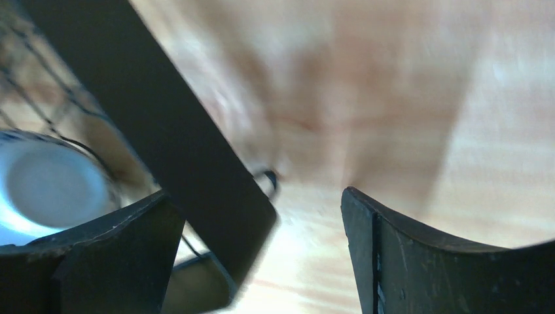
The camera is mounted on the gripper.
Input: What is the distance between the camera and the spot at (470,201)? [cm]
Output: Somewhere near 13.3 centimeters.
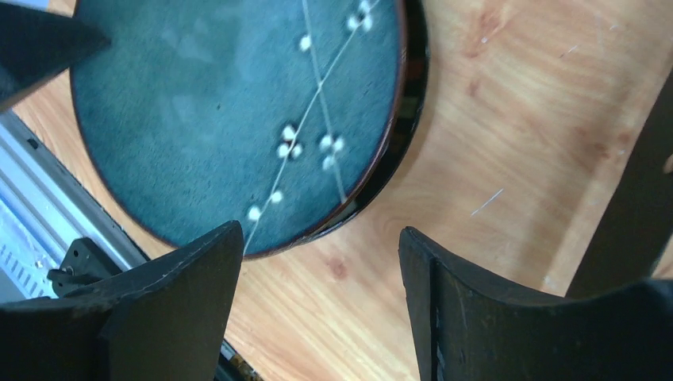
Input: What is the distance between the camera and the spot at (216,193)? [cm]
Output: Somewhere near 20.6 centimeters.
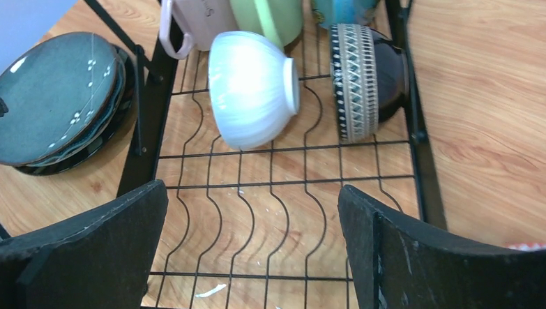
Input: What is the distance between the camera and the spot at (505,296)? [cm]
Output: Somewhere near 5.1 centimeters.
